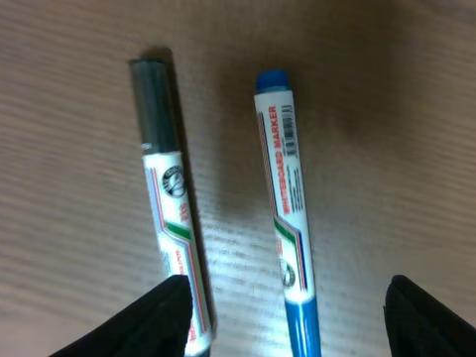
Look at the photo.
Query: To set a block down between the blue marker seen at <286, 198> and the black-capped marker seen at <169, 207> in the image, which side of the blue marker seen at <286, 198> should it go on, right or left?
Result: Left.
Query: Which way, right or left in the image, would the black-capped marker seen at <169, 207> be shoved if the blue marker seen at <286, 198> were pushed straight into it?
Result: Left.
